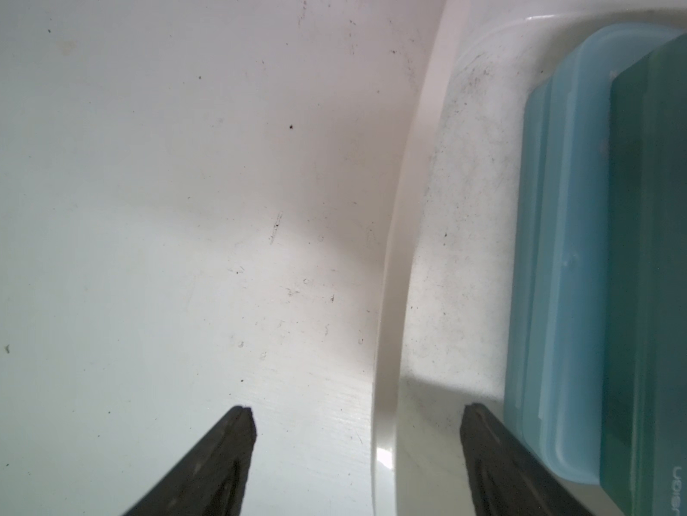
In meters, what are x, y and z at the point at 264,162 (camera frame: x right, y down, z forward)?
(-0.046, -0.052, 0.171)

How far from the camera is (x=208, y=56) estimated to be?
0.168 m

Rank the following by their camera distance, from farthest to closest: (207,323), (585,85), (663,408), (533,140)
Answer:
(207,323) → (533,140) → (585,85) → (663,408)

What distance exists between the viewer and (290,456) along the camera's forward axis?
0.610ft

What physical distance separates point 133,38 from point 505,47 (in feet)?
0.696

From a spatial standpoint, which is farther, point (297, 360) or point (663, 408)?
point (297, 360)

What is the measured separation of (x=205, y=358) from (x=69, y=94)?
158 mm

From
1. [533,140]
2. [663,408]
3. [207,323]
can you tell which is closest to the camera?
[663,408]

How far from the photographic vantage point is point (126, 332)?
0.179 m

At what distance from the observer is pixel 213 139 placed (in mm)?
171

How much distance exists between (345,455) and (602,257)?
0.179 m

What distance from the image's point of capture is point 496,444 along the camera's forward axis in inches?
2.87

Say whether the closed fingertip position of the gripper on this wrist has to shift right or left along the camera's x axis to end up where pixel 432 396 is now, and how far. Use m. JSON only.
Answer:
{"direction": "right", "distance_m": 0.051}

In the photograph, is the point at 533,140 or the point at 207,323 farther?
the point at 207,323

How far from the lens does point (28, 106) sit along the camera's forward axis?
6.71 inches

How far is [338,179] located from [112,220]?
13.2 centimetres

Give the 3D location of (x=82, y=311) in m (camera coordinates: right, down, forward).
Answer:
(-0.151, 0.029, 0.178)

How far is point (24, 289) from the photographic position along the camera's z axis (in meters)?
0.178

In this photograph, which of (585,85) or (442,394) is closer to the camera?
(585,85)

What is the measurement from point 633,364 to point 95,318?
0.279 metres

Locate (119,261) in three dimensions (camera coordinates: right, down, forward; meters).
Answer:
(-0.129, 0.002, 0.176)

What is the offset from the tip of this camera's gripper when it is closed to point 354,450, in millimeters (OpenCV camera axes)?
(1, 66, 90)

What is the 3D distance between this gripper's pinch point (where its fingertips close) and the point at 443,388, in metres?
0.107

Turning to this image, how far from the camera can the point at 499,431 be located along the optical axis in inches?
3.00

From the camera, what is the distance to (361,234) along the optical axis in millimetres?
174

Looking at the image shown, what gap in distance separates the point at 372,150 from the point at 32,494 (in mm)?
281

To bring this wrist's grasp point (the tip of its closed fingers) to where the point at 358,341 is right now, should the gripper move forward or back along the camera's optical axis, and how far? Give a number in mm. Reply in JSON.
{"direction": "forward", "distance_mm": 84}
